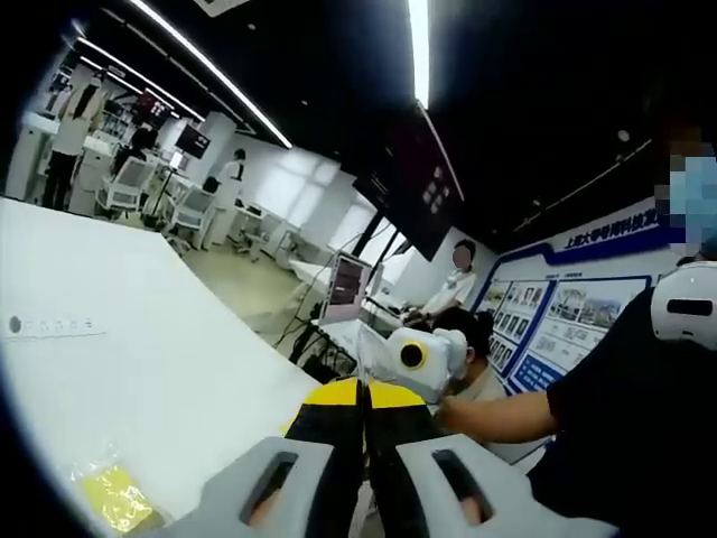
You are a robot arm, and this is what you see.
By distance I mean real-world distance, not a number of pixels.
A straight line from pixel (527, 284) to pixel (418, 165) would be 8 feet long.
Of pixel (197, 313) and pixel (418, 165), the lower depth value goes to pixel (197, 313).
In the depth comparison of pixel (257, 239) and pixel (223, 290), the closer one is pixel (223, 290).
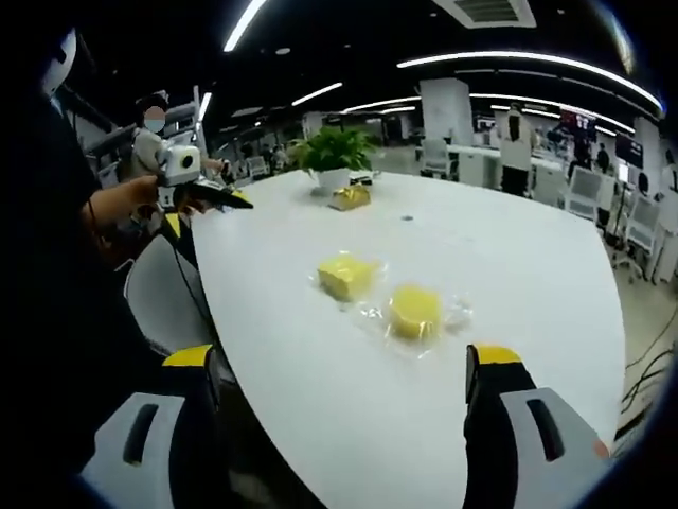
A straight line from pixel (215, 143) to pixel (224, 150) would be 1 foot long.
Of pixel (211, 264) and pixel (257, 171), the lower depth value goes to pixel (211, 264).
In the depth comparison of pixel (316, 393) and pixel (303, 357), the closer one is pixel (316, 393).
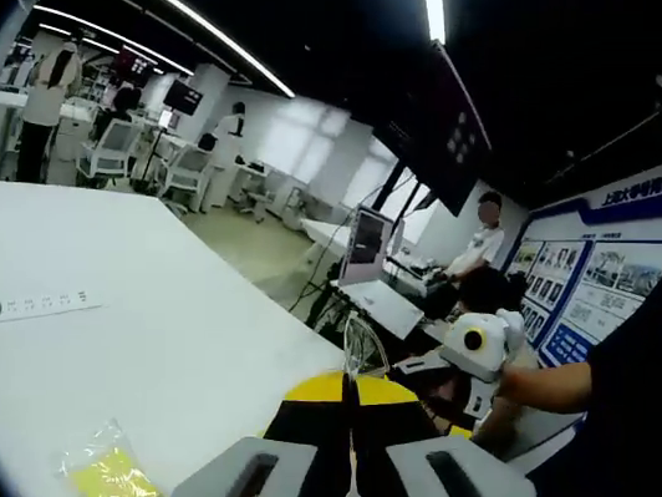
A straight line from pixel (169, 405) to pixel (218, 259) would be 2 feet long.
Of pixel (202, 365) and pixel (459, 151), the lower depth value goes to pixel (202, 365).
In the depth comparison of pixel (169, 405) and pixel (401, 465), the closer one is pixel (401, 465).
